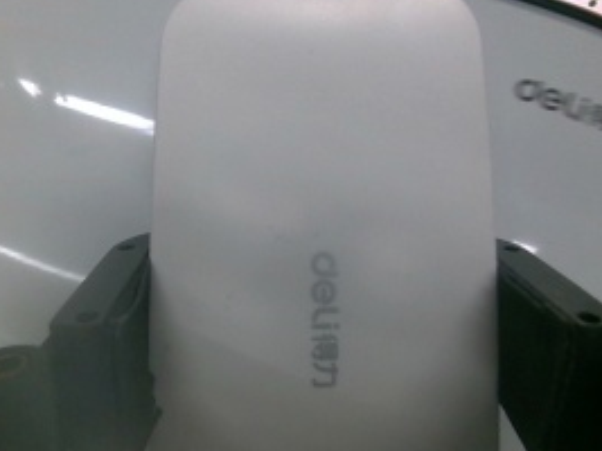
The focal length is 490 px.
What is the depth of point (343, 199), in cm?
8.5
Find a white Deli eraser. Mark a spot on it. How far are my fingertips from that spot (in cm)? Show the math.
Where the fingertips would meet: at (306, 265), depth: about 11.2 cm
White Deli eraser: at (323, 253), depth: about 8.4 cm
Forward = object depth - fingertip depth = 8.4 - 11.2 = -2.8 cm
Right of the fingertips: about 0.1 cm
Down from the fingertips: about -0.4 cm
Straight-line distance = sqrt(forward^2 + right^2 + down^2) = sqrt((-2.8)^2 + 0.1^2 + (-0.4)^2) = 2.8 cm
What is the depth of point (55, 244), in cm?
12.3
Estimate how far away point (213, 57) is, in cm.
9.0
